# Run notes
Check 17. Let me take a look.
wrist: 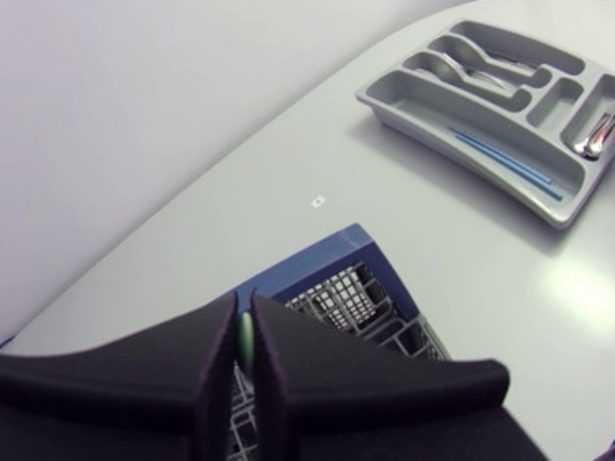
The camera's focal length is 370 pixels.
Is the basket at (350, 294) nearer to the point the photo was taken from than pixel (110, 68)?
Yep
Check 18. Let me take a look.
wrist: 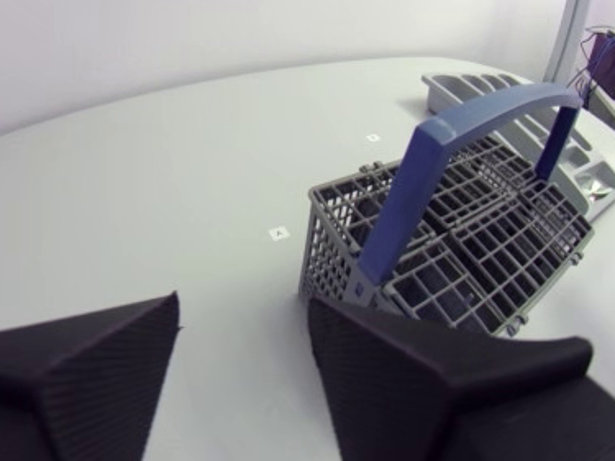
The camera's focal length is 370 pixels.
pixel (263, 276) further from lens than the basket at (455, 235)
Yep
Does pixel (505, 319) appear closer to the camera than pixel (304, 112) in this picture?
Yep
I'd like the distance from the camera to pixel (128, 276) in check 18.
31.6cm
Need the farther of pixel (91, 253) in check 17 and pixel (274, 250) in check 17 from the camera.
Pixel (91, 253) in check 17
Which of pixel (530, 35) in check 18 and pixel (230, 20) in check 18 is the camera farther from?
Pixel (530, 35) in check 18
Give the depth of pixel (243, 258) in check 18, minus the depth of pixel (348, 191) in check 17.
-14.8cm
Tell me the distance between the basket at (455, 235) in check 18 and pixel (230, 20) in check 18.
53.2cm
